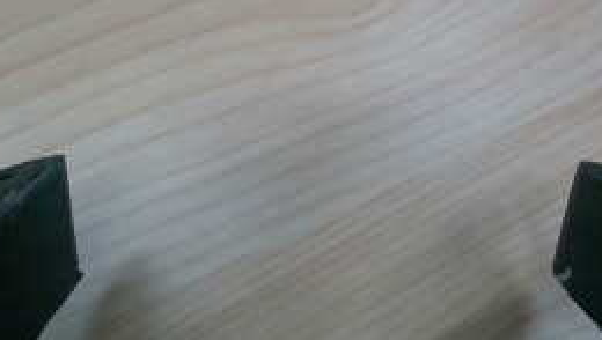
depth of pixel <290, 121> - 0.12 meters
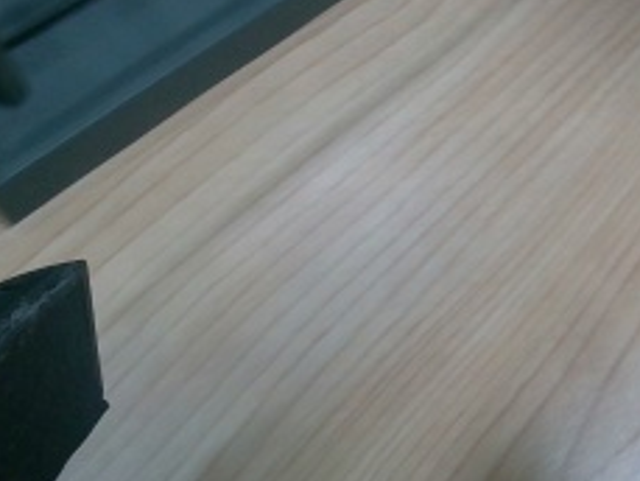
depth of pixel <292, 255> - 0.14 meters
